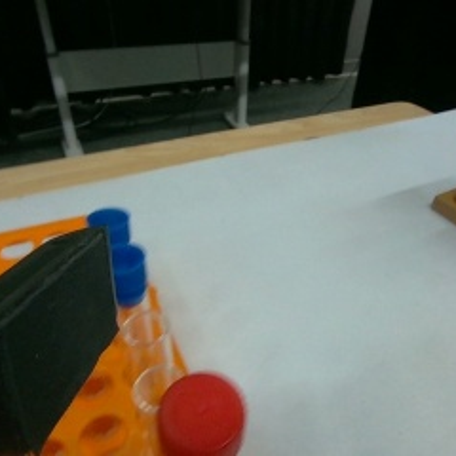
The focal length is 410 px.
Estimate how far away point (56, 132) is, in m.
1.815
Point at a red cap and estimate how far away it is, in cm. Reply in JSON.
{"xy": [202, 409], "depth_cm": 9.6}
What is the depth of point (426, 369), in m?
0.256
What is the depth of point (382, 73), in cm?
143.2
